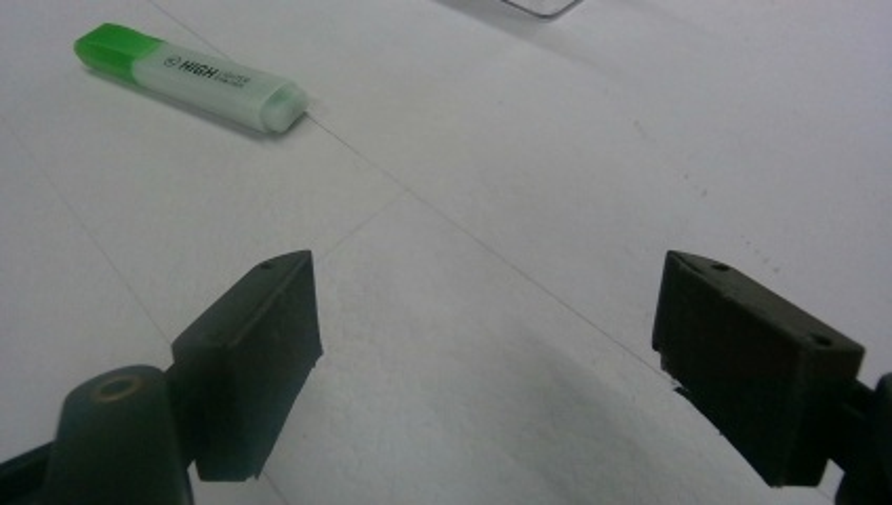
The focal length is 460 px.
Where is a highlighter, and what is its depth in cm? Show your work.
Location: (194, 74)
Opposite edges: (181, 102), (197, 54)
Size in the image = √((197 − 181)² + (102 − 54)²) = 51 px
Physical size ≈ 2.2 cm
Distance = focal length × physical size ÷ size in the image = 460 × 2.2 ÷ 51 = 19.8 cm
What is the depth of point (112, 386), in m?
0.062
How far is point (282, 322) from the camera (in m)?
0.081
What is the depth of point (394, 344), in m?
0.137
